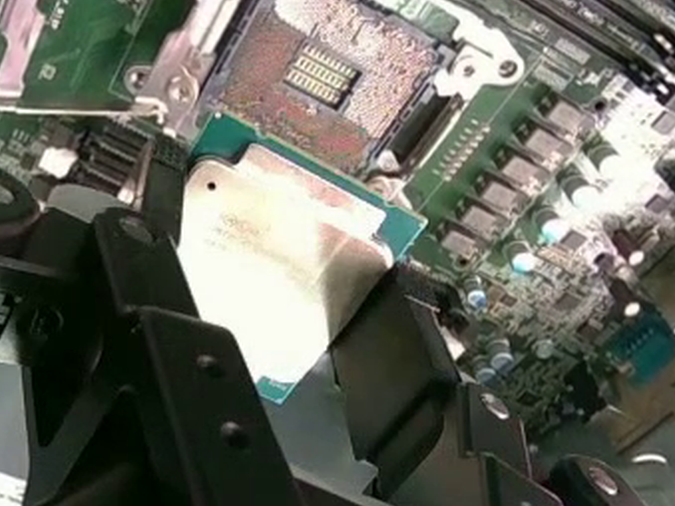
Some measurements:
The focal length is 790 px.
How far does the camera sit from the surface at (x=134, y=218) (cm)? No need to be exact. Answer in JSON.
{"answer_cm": 12}
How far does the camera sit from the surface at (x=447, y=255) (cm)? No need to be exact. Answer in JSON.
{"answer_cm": 28}
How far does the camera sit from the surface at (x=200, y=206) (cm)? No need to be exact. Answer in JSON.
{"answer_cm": 14}
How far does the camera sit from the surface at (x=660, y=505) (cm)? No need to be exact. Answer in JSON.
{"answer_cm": 26}
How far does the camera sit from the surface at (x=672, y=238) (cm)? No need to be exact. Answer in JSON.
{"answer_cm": 28}
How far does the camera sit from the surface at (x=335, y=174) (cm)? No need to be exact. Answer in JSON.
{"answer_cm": 15}
